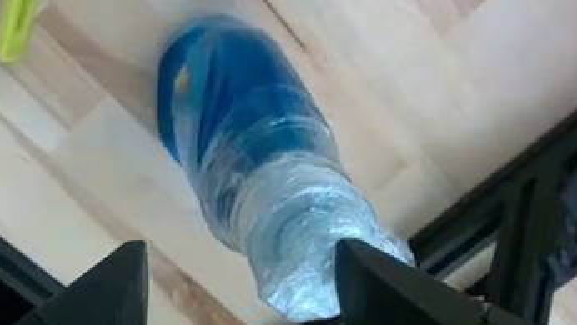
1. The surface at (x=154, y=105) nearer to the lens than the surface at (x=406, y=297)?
no
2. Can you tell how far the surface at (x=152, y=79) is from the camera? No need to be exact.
25 cm
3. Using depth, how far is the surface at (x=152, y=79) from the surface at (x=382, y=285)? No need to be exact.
19 cm
